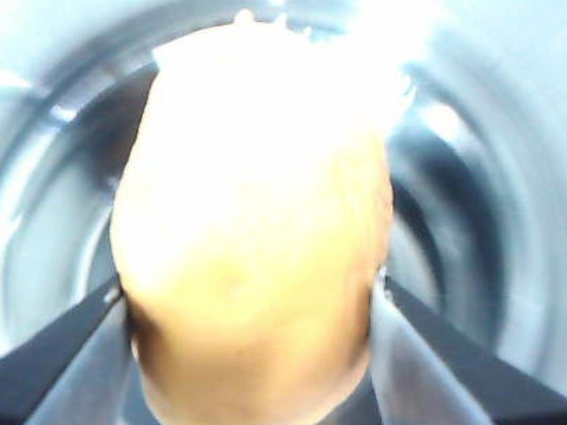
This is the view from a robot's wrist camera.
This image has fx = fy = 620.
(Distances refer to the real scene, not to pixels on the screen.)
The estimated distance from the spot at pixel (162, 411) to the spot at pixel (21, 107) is 7.1 in.
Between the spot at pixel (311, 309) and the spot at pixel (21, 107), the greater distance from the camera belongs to the spot at pixel (21, 107).
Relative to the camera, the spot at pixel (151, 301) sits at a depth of 4.4 in.
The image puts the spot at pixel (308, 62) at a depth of 4.9 in.
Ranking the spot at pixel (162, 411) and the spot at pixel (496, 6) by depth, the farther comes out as the spot at pixel (496, 6).
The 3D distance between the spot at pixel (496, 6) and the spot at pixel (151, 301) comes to 14.8 in.
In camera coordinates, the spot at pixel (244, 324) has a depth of 4.4 in.
